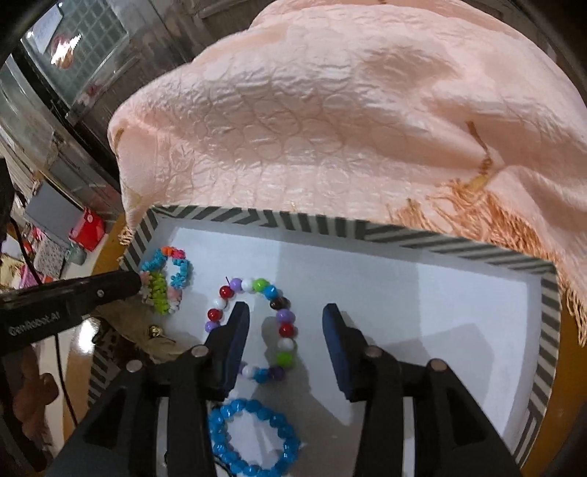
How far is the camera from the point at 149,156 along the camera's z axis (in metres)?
0.195

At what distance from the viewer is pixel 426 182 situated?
153 millimetres

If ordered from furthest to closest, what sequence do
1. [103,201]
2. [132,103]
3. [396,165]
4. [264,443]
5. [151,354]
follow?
[103,201] → [132,103] → [396,165] → [151,354] → [264,443]

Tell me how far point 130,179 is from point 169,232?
0.256 ft

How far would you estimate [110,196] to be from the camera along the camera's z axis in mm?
1142

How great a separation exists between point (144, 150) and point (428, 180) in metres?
0.279

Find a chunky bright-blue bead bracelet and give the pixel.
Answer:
[253, 436]

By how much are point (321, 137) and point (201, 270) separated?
145 mm

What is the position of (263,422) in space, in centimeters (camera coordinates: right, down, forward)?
(-1.3, 10.8, 11.1)

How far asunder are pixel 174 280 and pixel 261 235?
0.080 m

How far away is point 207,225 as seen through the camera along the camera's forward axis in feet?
0.582

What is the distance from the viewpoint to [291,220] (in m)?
0.134

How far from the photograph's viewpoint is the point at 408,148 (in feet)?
0.455

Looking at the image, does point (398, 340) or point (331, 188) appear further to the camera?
point (331, 188)

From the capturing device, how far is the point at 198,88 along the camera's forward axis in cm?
13.7

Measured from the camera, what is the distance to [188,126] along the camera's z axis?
18.6cm

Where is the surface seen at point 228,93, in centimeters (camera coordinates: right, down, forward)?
(-4.1, -11.8, 13.4)
